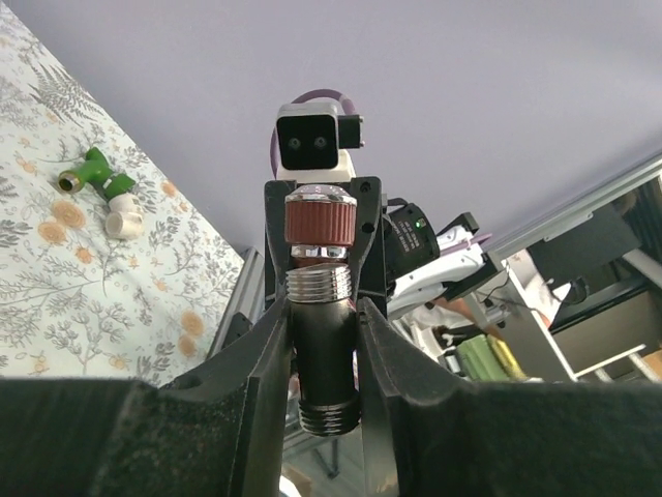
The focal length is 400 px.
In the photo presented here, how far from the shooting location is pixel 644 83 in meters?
0.69

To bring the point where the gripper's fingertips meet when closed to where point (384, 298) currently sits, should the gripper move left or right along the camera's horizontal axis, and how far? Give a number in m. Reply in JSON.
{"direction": "right", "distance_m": 0.035}

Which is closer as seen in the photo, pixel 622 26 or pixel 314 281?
pixel 314 281

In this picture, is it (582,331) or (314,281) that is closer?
(314,281)

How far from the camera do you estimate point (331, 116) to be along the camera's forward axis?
26.6 cm

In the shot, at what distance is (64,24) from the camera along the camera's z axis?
629 mm

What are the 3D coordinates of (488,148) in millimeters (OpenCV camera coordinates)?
(288, -195, 742)

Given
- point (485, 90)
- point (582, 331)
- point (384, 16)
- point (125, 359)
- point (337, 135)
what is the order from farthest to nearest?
point (582, 331)
point (485, 90)
point (384, 16)
point (125, 359)
point (337, 135)

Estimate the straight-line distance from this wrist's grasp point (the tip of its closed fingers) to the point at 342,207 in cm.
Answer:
5.4

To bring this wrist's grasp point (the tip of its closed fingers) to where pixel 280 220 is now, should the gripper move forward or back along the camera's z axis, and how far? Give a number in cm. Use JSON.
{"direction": "forward", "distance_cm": 9.3}

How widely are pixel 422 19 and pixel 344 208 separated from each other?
0.59 m

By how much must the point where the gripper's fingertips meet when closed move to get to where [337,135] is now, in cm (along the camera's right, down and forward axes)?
(0.7, -10.0, 12.6)

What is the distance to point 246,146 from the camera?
733mm

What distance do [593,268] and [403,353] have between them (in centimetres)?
99.6

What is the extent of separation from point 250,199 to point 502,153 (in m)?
0.48

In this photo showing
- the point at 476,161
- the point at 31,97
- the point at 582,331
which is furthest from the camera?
the point at 582,331

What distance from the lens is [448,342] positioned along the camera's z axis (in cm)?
152.6

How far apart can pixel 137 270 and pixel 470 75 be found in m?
0.61

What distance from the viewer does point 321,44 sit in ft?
2.15

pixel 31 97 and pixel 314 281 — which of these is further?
pixel 31 97

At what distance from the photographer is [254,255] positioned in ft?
2.70

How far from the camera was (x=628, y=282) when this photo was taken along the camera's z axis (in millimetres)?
4821

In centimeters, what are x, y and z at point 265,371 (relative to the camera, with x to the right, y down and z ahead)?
(-1.4, 2.4, 8.2)

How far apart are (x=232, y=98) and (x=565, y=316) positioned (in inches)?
215.58

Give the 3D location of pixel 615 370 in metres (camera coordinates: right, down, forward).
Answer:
(2.723, 1.120, 3.829)

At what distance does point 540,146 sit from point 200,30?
62.8cm

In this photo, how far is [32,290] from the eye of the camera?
380mm
